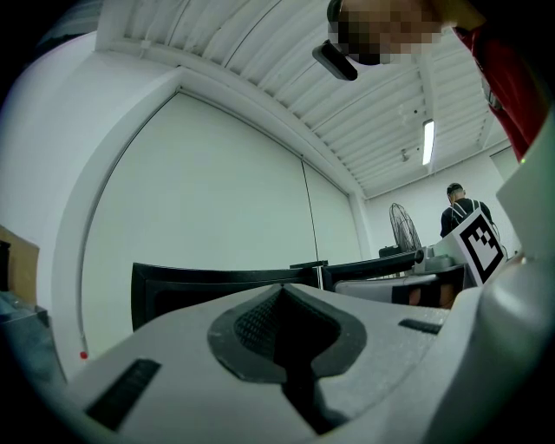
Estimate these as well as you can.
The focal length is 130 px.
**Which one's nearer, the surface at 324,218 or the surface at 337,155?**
The surface at 324,218

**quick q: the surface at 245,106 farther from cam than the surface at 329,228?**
No

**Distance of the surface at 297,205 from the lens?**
Approximately 1.41 m

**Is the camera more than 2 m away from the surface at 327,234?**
No

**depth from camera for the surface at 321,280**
Approximately 0.29 m

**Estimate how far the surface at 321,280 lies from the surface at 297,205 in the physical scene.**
Approximately 1.17 m

